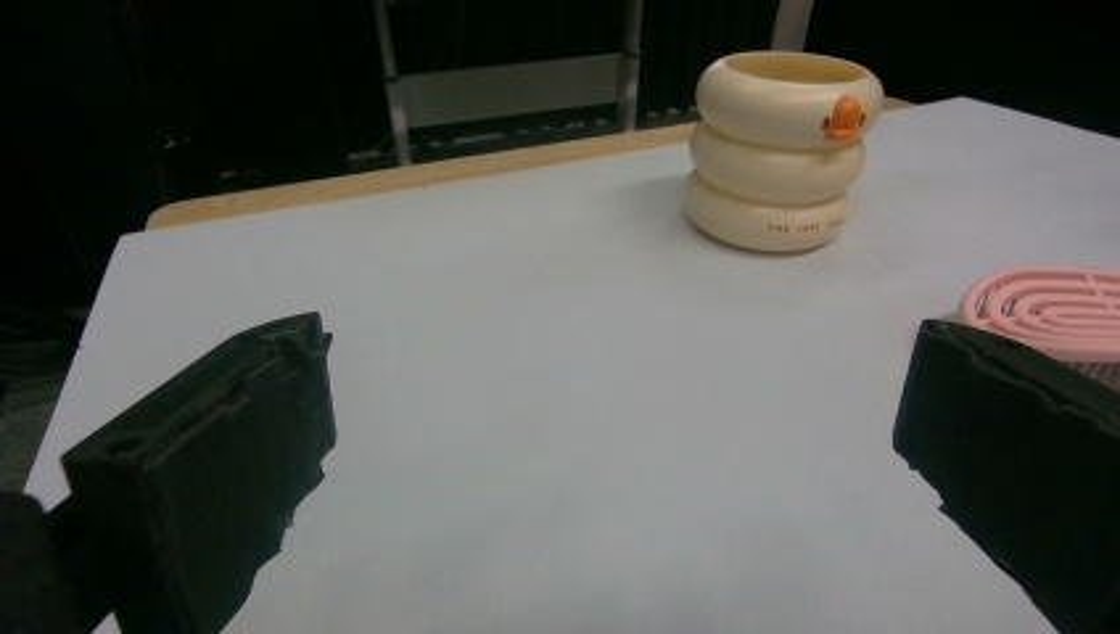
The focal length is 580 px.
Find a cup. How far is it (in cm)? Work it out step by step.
Pixel: (783, 149)
Edge pixels: (691, 139), (861, 163)
Apparent size = √((861 - 691)² + (163 - 139)²) = 172 px
Real size ≈ 9.6 cm
Depth = focal length · real size / apparent size = 580 · 9.6 / 172 = 32.4 cm
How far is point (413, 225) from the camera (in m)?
0.380
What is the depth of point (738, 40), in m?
2.285
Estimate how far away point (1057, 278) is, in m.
0.268
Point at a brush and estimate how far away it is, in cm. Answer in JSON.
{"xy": [1050, 302], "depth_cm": 25.7}
